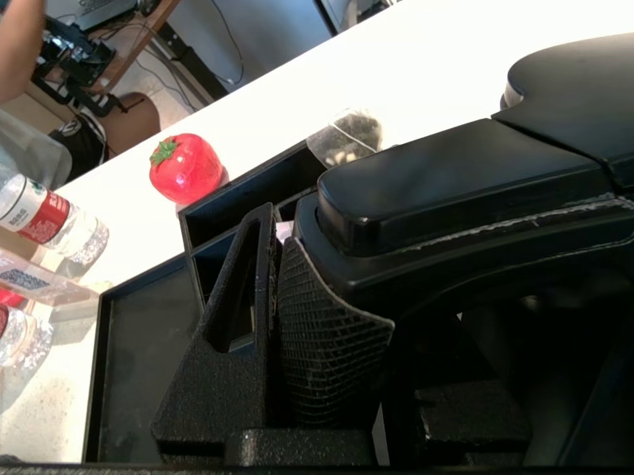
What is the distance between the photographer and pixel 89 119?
3.860ft

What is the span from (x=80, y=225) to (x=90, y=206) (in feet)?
0.314

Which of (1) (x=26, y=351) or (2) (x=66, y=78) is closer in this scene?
(1) (x=26, y=351)

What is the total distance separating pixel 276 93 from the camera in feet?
1.633

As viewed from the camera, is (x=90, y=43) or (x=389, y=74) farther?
(x=90, y=43)

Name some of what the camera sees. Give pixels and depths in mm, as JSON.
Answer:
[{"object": "black compartment box", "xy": [142, 343], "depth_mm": 416}]

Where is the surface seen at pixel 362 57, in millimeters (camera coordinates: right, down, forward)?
(46, -190, 457)

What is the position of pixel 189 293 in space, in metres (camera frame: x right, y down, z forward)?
(-0.130, 0.057, 0.422)

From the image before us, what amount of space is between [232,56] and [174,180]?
4.857 feet

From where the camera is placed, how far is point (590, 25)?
0.354 m

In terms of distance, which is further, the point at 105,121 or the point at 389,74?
the point at 105,121

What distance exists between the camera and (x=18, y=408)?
18.10 inches

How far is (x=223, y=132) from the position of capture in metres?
0.512

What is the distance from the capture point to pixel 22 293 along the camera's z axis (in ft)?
1.545

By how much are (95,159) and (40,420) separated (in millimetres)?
961

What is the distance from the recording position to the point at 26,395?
464 mm

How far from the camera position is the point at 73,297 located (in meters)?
0.472

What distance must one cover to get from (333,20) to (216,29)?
467 mm
